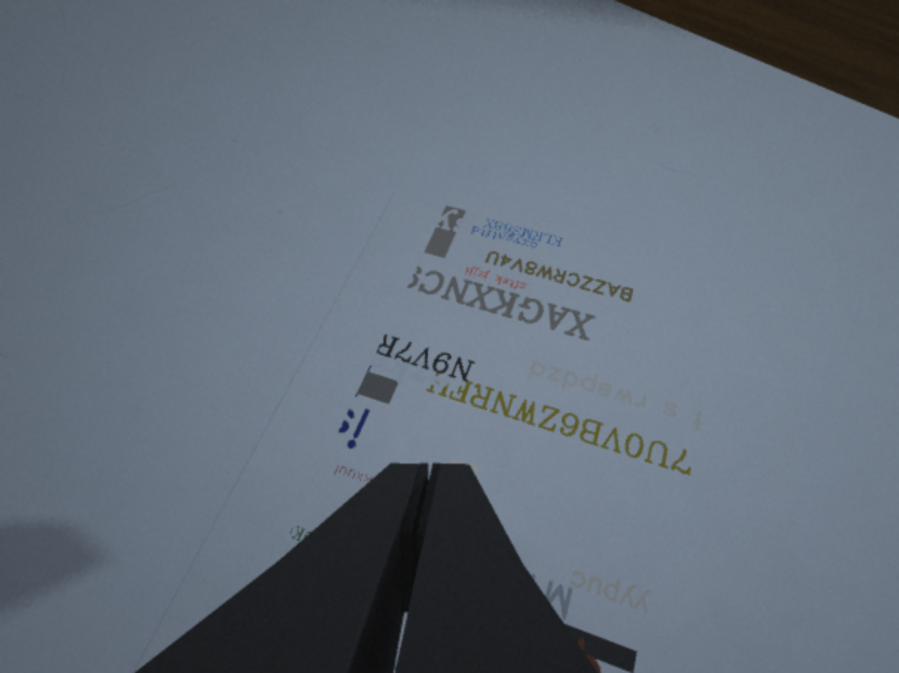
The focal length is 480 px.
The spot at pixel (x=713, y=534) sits 12 centimeters from the gripper's fingertips.
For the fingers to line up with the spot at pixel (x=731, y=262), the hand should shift 14 centimeters right.
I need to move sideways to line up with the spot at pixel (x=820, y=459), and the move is 15 centimeters right.
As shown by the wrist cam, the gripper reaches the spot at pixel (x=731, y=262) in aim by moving up.
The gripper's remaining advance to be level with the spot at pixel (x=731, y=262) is 13 centimeters.
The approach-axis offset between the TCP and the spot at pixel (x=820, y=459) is 7 centimeters.
